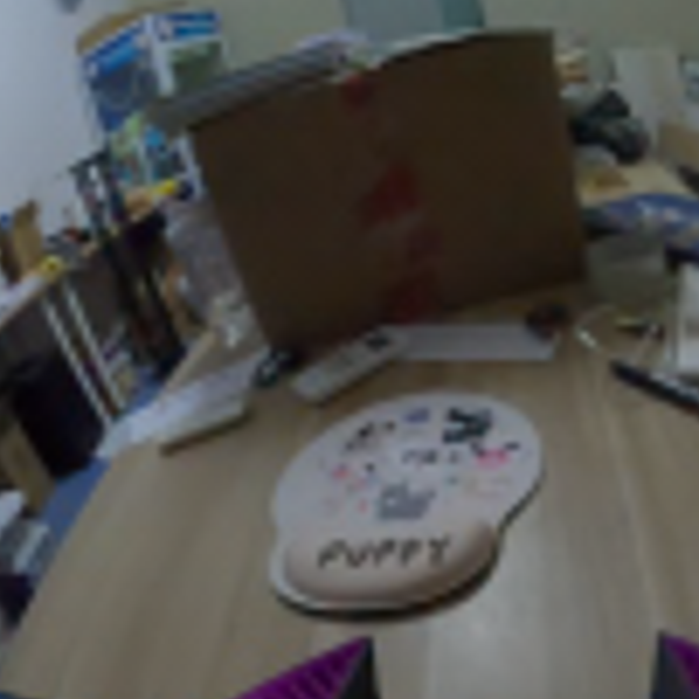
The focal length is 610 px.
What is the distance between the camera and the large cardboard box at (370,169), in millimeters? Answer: Approx. 665 mm.
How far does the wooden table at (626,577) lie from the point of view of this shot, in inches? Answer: Approx. 12.7 in.
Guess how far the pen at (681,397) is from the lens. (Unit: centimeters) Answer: Approx. 43.6 cm.
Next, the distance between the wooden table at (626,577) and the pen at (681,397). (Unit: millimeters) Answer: Approx. 184 mm.
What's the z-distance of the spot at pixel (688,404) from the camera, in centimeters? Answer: Approx. 43.0 cm.
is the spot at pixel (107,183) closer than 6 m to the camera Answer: Yep.
